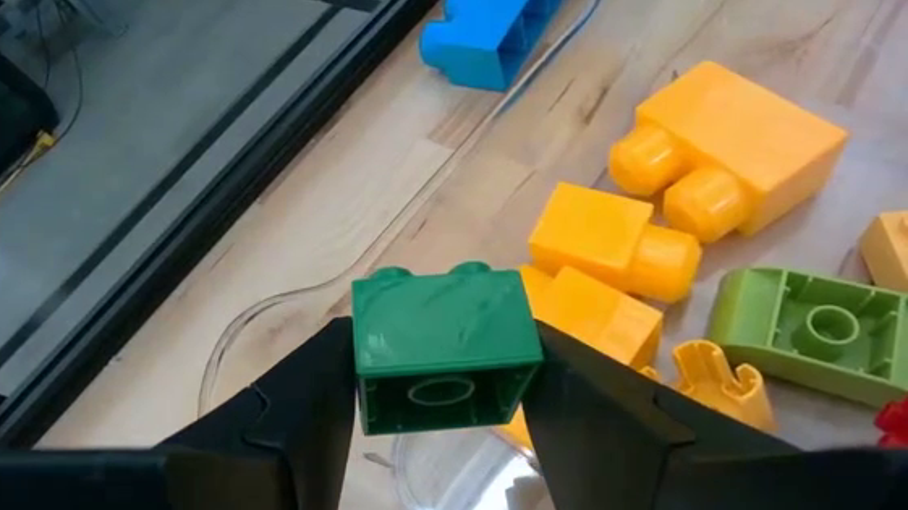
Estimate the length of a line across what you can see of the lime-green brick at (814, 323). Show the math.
Physical size ~ 3.5 cm
Edge pixels: (801, 384), (825, 278)
Size in the image = sqrt((825 - 801)**2 + (384 - 278)**2) = 109 px
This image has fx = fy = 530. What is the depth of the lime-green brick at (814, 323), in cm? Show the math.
Distance from the camera = focal length * physical size / size in the image = 530 * 3.5 / 109 = 17.0 cm
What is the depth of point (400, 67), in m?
0.346
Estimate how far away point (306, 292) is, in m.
0.275
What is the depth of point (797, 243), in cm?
20.6
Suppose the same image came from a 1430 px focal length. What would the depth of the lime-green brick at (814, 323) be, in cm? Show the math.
Distance from the camera = focal length * physical size / size in the image = 1430 * 3.5 / 109 = 45.9 cm
